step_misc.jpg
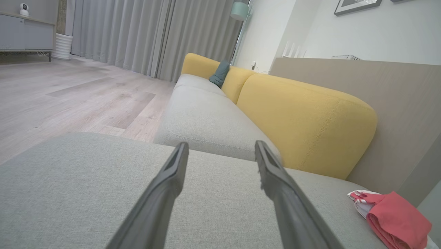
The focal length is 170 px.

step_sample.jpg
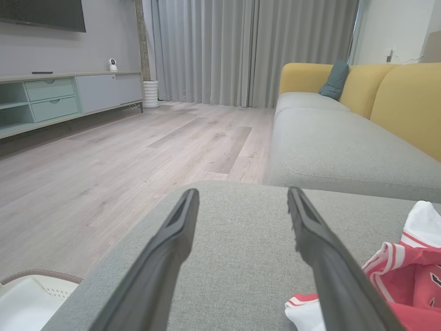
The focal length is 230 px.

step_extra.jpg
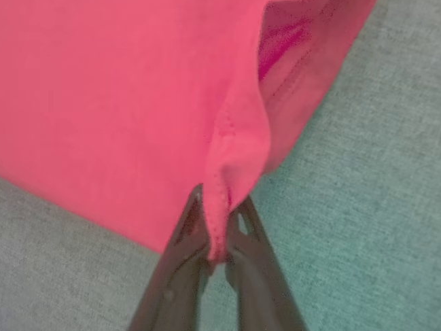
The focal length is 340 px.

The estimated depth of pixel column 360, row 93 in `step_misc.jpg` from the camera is 3 feet.
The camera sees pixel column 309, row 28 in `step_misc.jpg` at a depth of 6 feet.
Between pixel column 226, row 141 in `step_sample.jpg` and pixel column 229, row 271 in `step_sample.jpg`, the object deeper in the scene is pixel column 226, row 141 in `step_sample.jpg`.
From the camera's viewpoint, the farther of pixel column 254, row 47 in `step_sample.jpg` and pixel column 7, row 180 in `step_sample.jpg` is pixel column 254, row 47 in `step_sample.jpg`.
